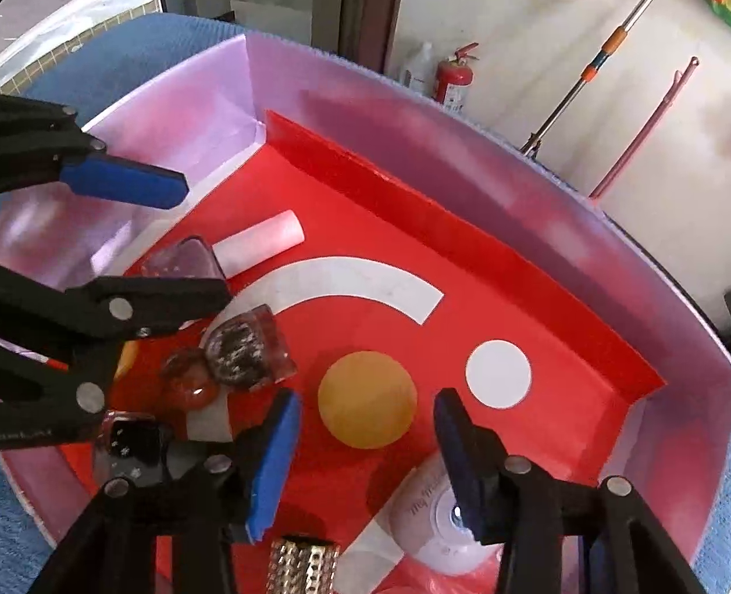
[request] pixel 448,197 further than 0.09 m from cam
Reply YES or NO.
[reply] YES
